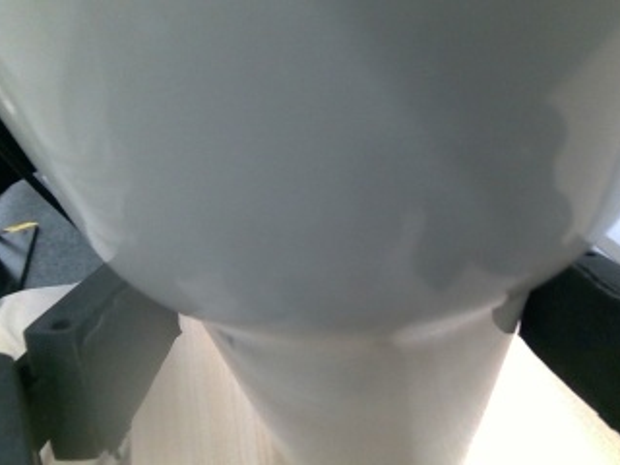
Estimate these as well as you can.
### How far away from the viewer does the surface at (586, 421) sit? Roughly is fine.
Roughly 7 inches.

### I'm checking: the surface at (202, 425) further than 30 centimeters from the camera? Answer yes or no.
No.

